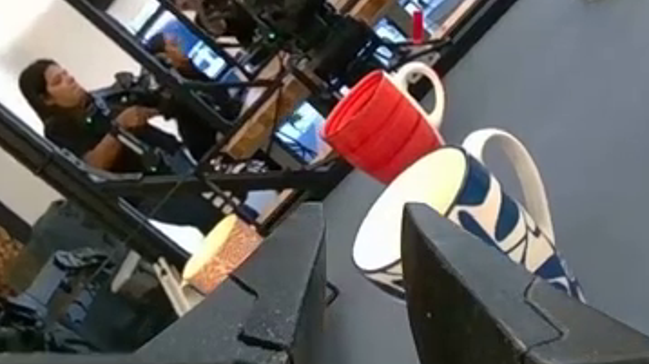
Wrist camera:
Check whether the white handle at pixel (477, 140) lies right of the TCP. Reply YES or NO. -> YES
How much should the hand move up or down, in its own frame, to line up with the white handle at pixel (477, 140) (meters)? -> 0.053 meters down
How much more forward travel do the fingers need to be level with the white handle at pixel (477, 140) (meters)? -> Around 0.191 meters
